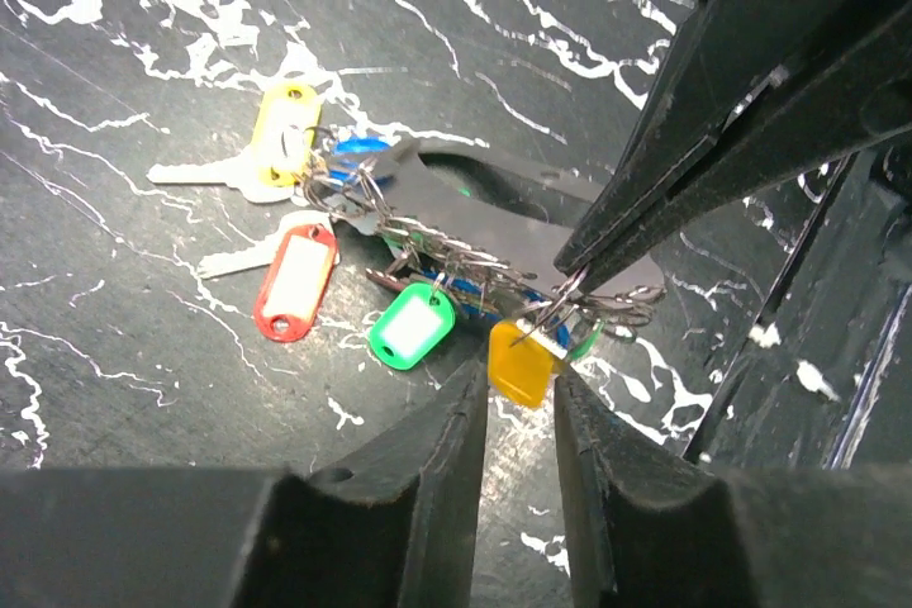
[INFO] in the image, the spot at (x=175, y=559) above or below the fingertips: below
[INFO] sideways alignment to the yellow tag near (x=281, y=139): left 101 millimeters
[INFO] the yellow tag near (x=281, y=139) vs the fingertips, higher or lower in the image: higher
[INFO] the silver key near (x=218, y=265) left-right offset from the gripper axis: left 117 millimeters
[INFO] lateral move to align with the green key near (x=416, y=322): left 39 millimeters
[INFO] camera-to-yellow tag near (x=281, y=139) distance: 228 millimeters
